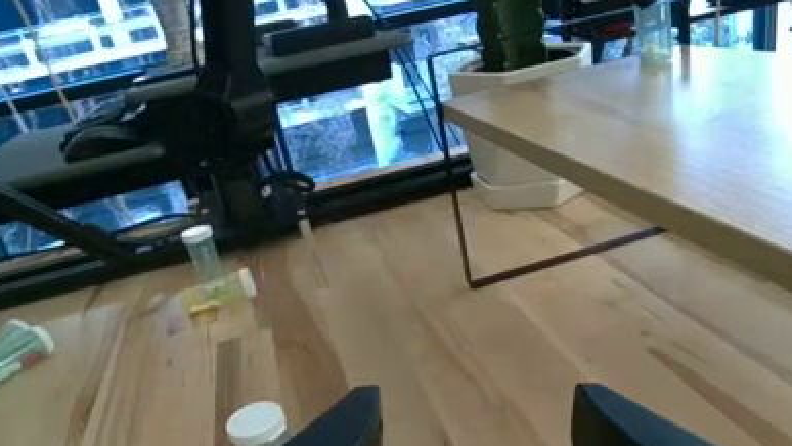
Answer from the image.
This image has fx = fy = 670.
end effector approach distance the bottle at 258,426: 16.5 centimeters
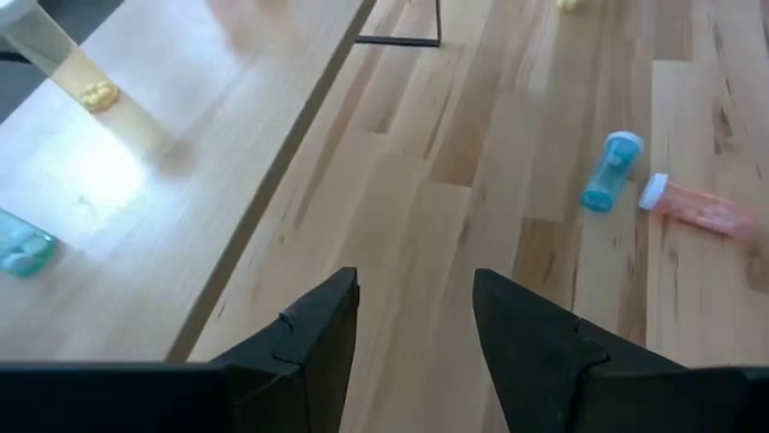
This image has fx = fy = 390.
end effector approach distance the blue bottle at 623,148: 20.1 centimeters
